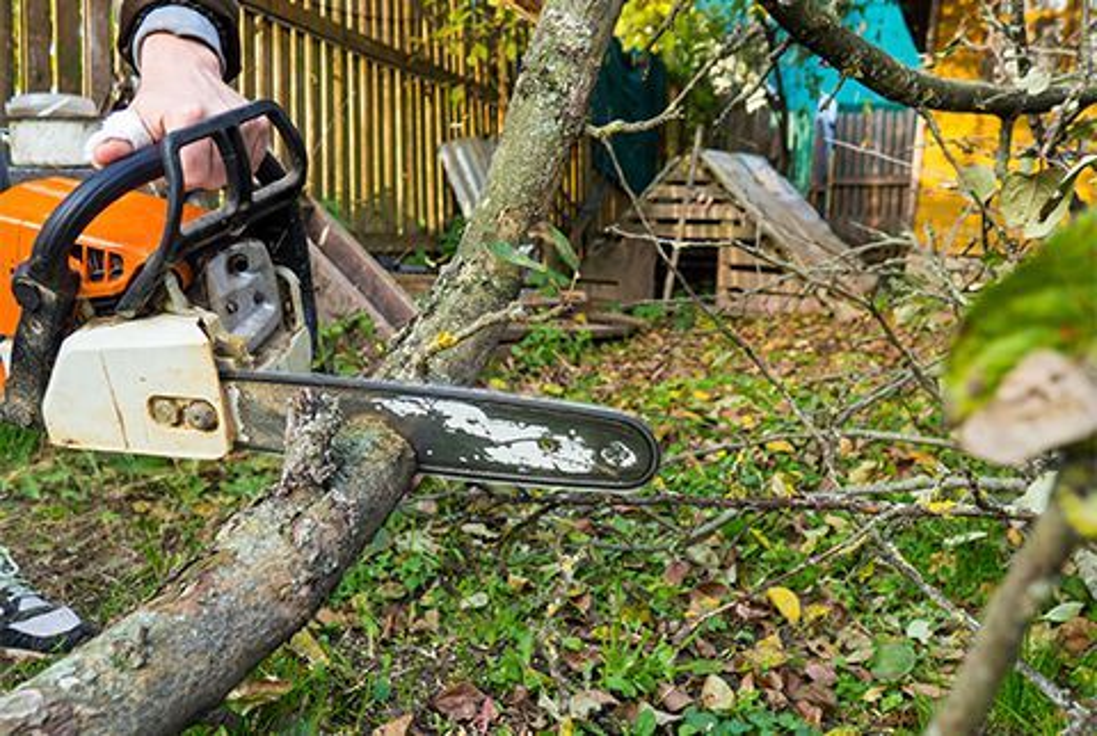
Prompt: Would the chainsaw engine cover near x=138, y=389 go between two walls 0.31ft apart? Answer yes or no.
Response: no

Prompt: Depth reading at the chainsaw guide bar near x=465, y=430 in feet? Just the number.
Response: 4.4

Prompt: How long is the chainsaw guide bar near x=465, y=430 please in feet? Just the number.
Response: 1.3

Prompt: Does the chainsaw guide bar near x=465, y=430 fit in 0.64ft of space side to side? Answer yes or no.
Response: yes

